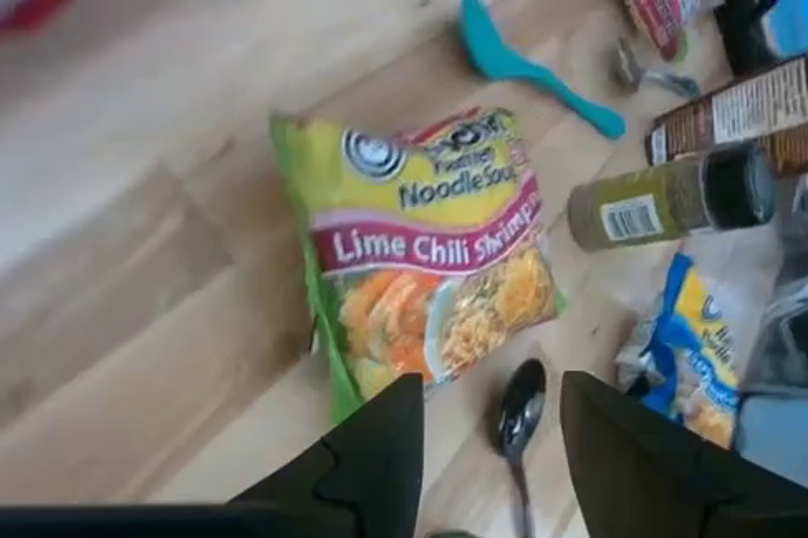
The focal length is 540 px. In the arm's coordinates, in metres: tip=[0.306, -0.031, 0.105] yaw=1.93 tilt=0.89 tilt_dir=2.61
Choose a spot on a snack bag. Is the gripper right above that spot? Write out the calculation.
Snack bag: pixel (428, 275)
Where the gripper would land: (252, 395)
Gap right in the image ≈ 0.047 m
Gap up in the image ≈ 0.044 m
Image right, in the arm's axes = (cos(yaw), sin(yaw)) = (cos(1.93), sin(1.93)) = (-0.352, 0.936)
Image up, in the arm's axes = (-sin(yaw), cos(yaw)) = (-0.936, -0.352)
Move = gap right · image right + gap up · image up = 0.047 · (-0.352, 0.936) + 0.044 · (-0.936, -0.352) = (-0.058, 0.029) m
New position = tip + move = (0.306, -0.031) + (-0.058, 0.029) = (0.248, -0.002) m
Distance to move = √((-0.058)² + 0.029²) = 0.065 m
Lined up (within 0.02 m)? 0.065 ≥ 0.02, so no
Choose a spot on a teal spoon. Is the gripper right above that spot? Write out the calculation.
Teal spoon: pixel (499, 60)
Where the gripper would land: (252, 395)
Gap right in the image ≈ 0.119 m
Gap up in the image ≈ 0.182 m
Image right, in the arm's axes = (cos(yaw), sin(yaw)) = (cos(1.93), sin(1.93)) = (-0.352, 0.936)
Image up, in the arm's axes = (-sin(yaw), cos(yaw)) = (-0.936, -0.352)
Move = gap right · image right + gap up · image up = 0.119 · (-0.352, 0.936) + 0.182 · (-0.936, -0.352) = (-0.212, 0.047) m
New position = tip + move = (0.306, -0.031) + (-0.212, 0.047) = (0.094, 0.016) m
Distance to move = √((-0.212)² + 0.047²) = 0.217 m
Lined up (within 0.02 m)? 0.217 ≥ 0.02, so no
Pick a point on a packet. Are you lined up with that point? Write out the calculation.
Packet: pixel (678, 348)
Where the gripper would land: (252, 395)
Gap right in the image ≈ 0.253 m
Gap up in the image ≈ 0.029 m
Image right, in the arm's axes = (cos(yaw), sin(yaw)) = (cos(1.93), sin(1.93)) = (-0.352, 0.936)
Image up, in the arm's axes = (-sin(yaw), cos(yaw)) = (-0.936, -0.352)
Move = gap right · image right + gap up · image up = 0.253 · (-0.352, 0.936) + 0.029 · (-0.936, -0.352) = (-0.116, 0.227) m
New position = tip + move = (0.306, -0.031) + (-0.116, 0.227) = (0.190, 0.196) m
Distance to move = √((-0.116)² + 0.227²) = 0.255 m
Lined up (within 0.02 m)? 0.255 ≥ 0.02, so no
